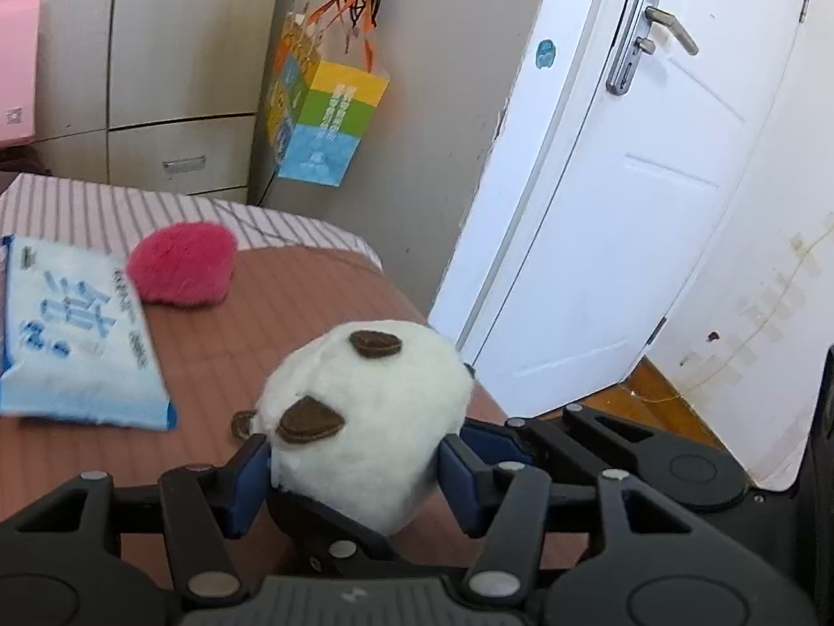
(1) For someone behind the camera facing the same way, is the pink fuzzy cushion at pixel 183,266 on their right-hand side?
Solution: No.
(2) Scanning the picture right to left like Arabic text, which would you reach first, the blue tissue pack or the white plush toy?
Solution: The white plush toy.
